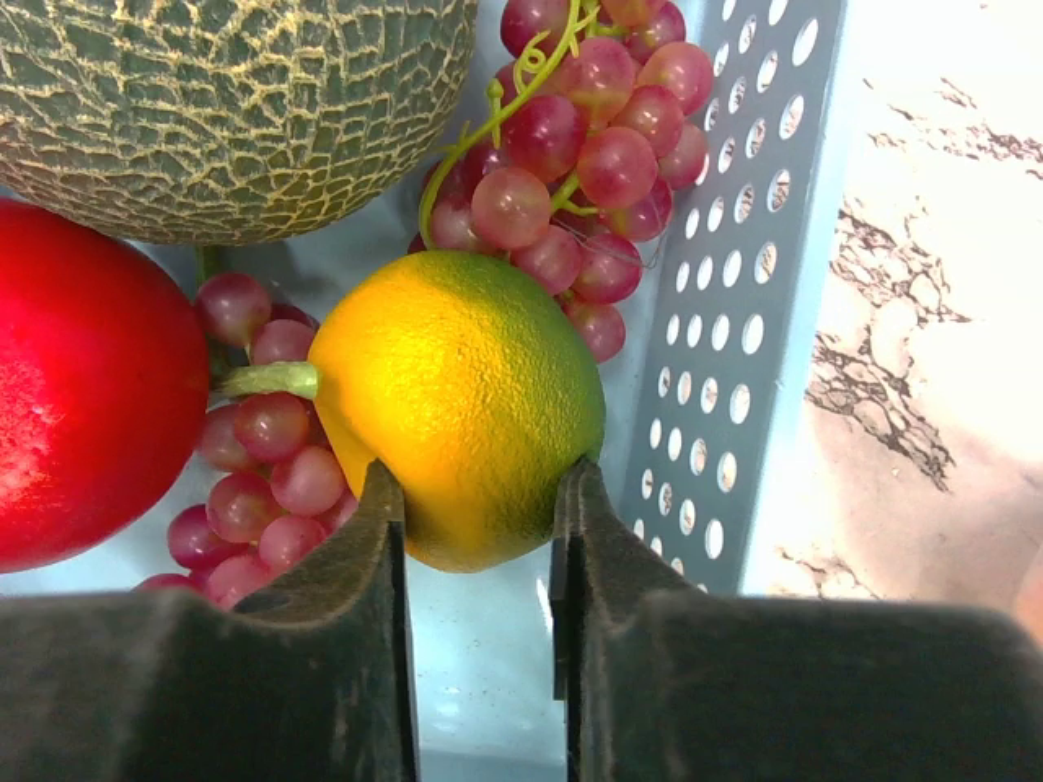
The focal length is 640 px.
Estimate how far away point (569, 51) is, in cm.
15.1
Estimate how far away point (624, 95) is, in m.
0.150
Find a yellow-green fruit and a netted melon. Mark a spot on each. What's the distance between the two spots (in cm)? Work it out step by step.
Yellow-green fruit: at (462, 382), depth ≈ 12.3 cm
Netted melon: at (165, 121), depth ≈ 9.3 cm
Offset in the image plane ≈ 5.5 cm
Depth offset = 12.3 − 9.3 = 3.0 cm
Distance = √(offset in the image plane² + depth offset²) = √(5.5² + 3.0²) = 6.3 cm
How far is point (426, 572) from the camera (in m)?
0.201
